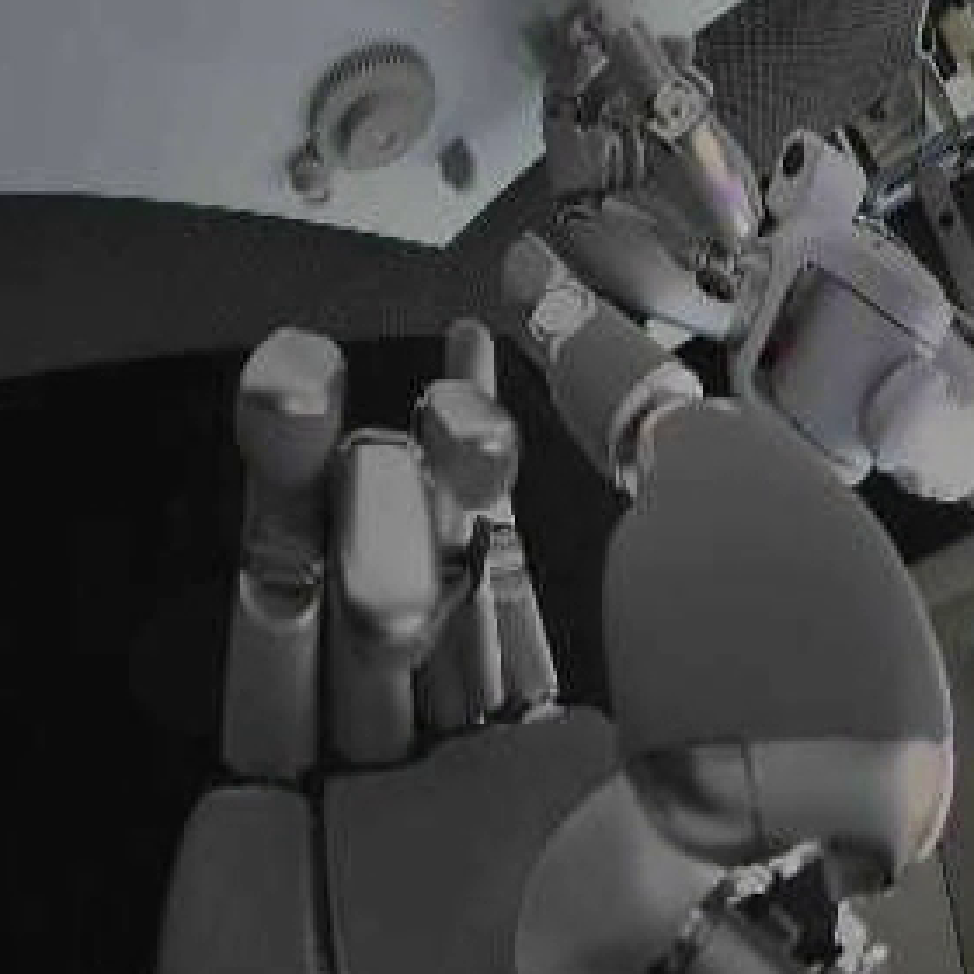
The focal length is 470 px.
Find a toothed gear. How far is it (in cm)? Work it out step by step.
Position in the image: (373, 106)
Opposite edges: (372, 46), (372, 168)
Apparent size = 168 - 46 = 122 px
Real size ≈ 4.6 cm
Depth = focal length · real size / apparent size = 470 · 4.6 / 122 = 17.7 cm
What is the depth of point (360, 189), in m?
0.245
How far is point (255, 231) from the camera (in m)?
0.222
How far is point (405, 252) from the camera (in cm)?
34.2
